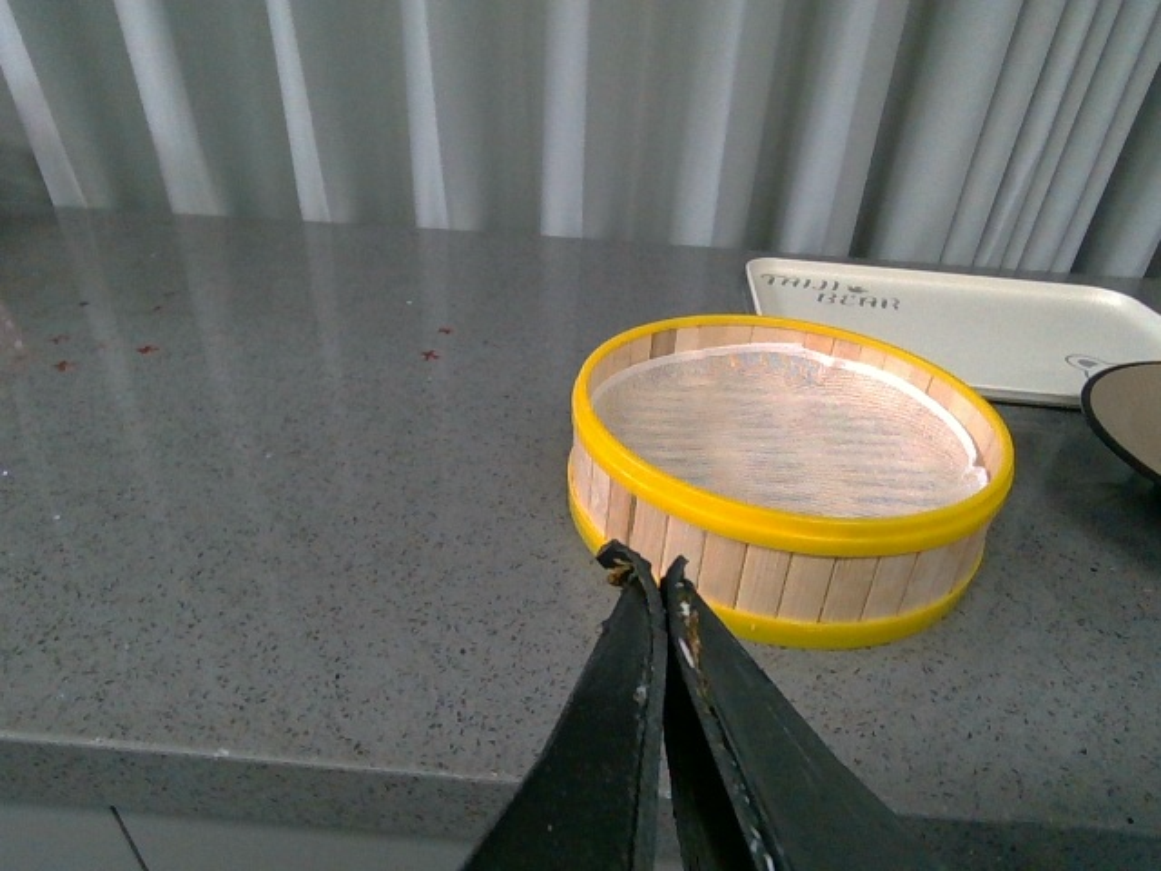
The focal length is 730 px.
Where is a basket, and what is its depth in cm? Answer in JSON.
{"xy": [795, 579], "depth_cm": 29.6}
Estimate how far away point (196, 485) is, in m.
0.391
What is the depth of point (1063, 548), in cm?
38.2
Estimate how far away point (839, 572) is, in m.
0.292
